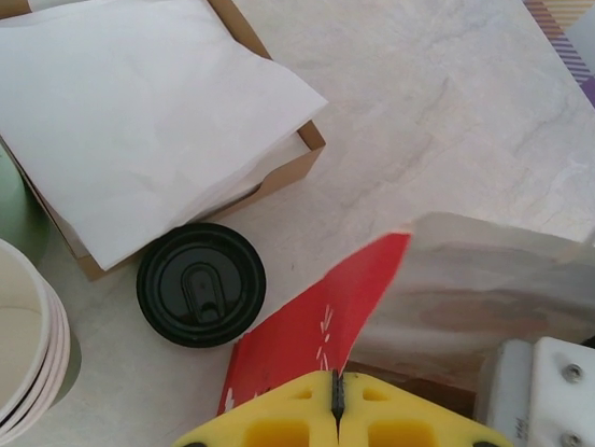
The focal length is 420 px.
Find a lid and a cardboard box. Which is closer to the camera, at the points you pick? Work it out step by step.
Lid: at (202, 274), depth ≈ 32.1 cm
Cardboard box: at (230, 15), depth ≈ 37.8 cm
Depths: 32.1 < 37.8
Closer: lid
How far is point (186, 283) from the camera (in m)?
0.316
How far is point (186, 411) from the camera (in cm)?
30.5
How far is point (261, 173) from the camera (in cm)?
34.6
